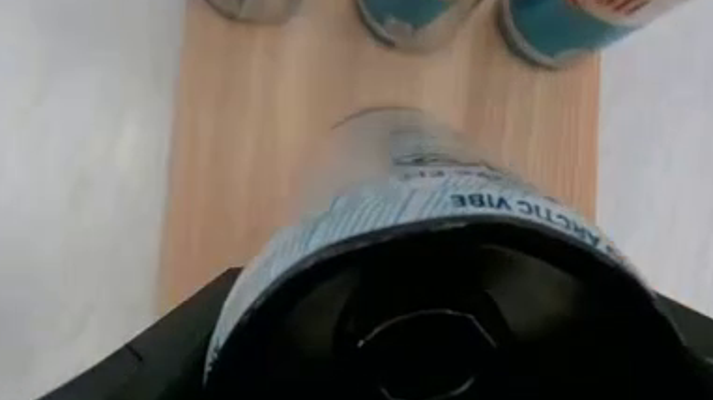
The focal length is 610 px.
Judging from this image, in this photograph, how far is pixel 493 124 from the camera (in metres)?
0.283

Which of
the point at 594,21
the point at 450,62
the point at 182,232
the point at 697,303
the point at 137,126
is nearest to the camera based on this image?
the point at 594,21

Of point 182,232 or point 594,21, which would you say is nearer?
point 594,21

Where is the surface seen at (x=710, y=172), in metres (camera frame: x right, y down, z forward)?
(0.202, -0.016, 0.347)

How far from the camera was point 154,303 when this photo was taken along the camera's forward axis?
0.982 feet

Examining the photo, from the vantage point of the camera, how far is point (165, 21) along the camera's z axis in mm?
312

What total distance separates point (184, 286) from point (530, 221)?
21.4 centimetres

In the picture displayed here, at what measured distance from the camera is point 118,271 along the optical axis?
29.8 centimetres

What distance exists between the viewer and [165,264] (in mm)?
259

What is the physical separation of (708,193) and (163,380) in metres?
0.358

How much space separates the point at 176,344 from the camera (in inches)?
2.93

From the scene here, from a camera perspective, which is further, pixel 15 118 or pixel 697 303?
pixel 697 303

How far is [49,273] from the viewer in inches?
11.57

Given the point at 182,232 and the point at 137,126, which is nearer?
the point at 182,232

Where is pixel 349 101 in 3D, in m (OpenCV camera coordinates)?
(-0.004, -0.044, 0.274)

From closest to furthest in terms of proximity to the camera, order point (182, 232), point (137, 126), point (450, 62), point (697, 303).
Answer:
point (182, 232), point (450, 62), point (137, 126), point (697, 303)

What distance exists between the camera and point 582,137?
28.9cm

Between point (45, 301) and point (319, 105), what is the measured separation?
163 mm

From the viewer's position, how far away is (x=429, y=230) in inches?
2.73

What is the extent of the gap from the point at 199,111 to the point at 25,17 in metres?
0.116

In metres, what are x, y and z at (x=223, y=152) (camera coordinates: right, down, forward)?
(-0.058, -0.021, 0.266)

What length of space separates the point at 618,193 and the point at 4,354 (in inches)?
12.84

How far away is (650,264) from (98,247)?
0.292m
